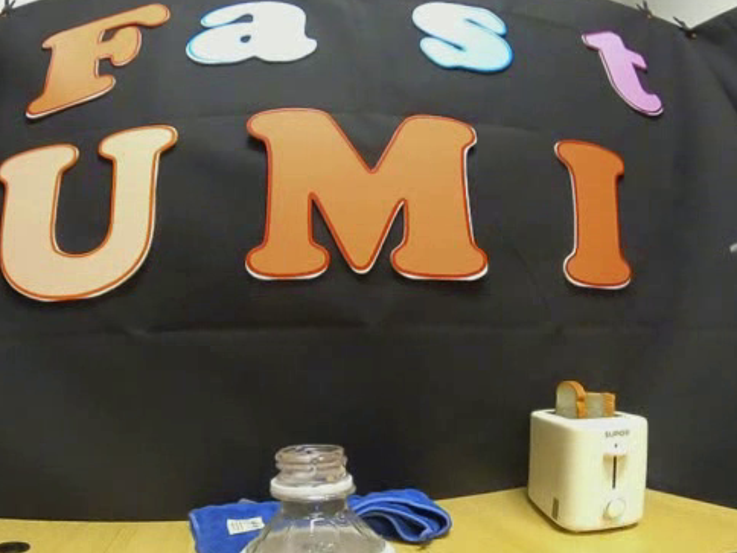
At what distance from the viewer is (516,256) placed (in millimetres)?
770

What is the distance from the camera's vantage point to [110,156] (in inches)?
26.91

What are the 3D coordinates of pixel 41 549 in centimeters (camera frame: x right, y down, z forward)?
(-42.1, 37.5, 42.5)

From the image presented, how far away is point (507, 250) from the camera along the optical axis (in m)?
0.768

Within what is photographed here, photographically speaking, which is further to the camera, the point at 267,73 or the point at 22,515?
the point at 267,73

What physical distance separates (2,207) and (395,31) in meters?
0.789

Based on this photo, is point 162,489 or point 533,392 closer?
point 162,489

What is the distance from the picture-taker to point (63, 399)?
0.581 meters

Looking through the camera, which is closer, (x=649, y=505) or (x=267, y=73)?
(x=649, y=505)

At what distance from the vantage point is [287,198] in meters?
0.702

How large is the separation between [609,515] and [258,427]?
20.19 inches

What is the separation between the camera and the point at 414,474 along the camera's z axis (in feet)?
2.301

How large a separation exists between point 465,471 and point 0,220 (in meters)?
0.894

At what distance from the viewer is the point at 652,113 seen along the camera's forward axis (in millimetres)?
926

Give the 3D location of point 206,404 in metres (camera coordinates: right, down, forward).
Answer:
(-0.228, 0.199, 0.633)

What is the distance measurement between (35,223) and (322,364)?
20.41 inches

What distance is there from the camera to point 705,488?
74.9 centimetres

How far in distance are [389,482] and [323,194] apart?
509 millimetres

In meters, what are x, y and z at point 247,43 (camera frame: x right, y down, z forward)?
(-0.199, -0.512, 0.802)

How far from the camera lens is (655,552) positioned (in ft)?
1.275

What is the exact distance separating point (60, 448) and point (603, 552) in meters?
0.750
